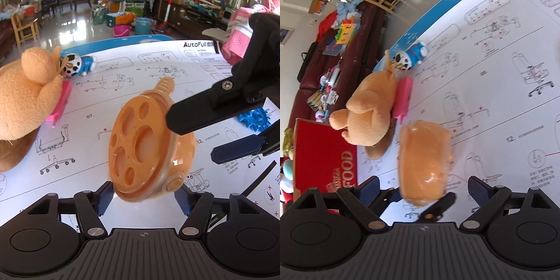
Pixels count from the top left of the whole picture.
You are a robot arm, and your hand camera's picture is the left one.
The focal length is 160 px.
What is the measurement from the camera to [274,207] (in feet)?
0.550

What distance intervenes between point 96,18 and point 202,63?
2.463m

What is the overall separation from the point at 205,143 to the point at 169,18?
2.198m

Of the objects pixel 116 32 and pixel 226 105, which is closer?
pixel 226 105

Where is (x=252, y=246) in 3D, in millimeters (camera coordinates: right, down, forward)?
(44, 41, 41)

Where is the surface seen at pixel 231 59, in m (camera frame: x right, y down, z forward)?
(0.307, -0.276, 0.435)

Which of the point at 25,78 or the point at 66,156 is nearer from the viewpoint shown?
the point at 25,78

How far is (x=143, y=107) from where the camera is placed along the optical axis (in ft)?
0.401

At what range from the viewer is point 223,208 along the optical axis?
8.0 centimetres

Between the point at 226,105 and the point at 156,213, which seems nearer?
the point at 226,105

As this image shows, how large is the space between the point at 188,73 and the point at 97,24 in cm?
251.6

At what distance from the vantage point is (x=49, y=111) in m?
0.166

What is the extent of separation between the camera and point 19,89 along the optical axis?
137 mm

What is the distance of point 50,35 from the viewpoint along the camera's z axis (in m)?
1.757

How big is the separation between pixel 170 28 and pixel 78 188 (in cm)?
225.7

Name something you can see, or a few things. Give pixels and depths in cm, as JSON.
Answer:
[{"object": "tan plush animal", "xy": [13, 99], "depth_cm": 13.3}, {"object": "tabletop", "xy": [158, 71], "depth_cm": 33.3}, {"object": "blue plastic gear", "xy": [255, 120], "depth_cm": 27.2}]

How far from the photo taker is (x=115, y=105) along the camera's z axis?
0.848 feet

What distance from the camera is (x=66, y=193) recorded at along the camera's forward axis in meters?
0.171
